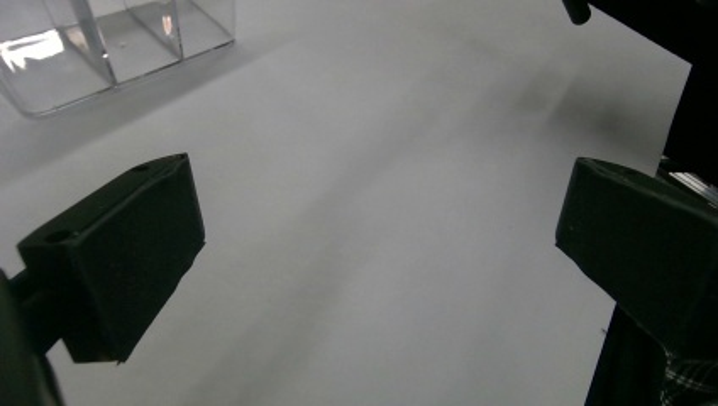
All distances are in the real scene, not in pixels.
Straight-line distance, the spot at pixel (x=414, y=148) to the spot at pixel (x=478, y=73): 5 in.
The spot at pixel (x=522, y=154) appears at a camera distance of 10 in.
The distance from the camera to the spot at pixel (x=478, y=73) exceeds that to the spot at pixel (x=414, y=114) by 2 in.
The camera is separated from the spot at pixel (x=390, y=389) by 6 in.
